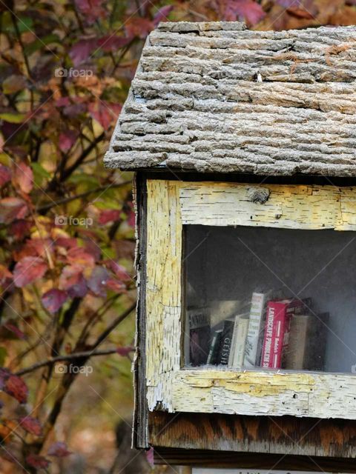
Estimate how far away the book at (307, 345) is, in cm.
463.7
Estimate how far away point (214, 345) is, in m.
4.621
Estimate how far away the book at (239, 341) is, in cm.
461.7
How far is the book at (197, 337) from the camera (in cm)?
460.9
